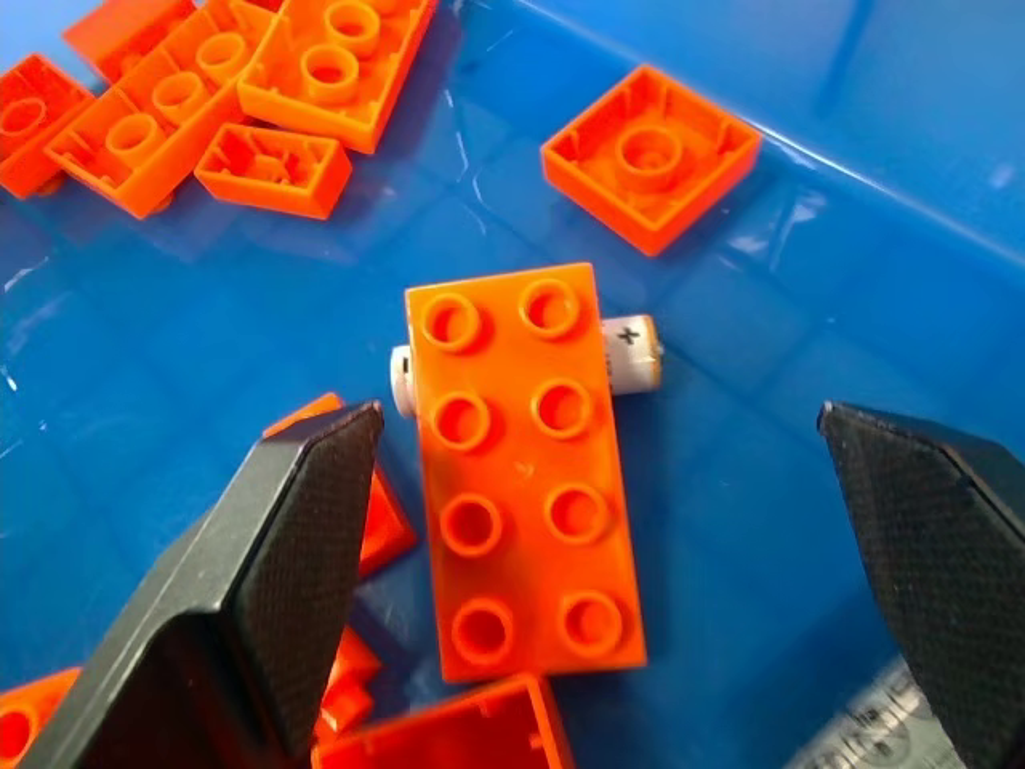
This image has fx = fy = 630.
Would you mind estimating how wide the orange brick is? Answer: 3.0 centimeters
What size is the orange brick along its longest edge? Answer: 6.2 centimeters
